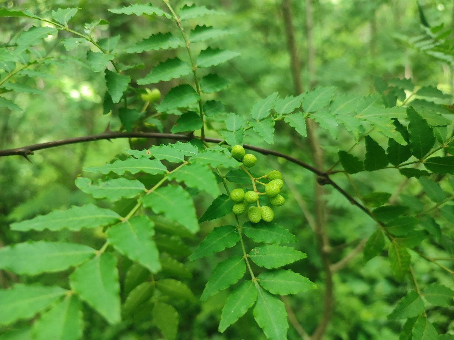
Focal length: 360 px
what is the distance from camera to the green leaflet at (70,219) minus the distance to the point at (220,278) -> Roughly -2.5cm.
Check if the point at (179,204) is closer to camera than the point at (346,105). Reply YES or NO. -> YES
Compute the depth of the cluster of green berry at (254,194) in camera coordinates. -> I'd say 13.7cm.
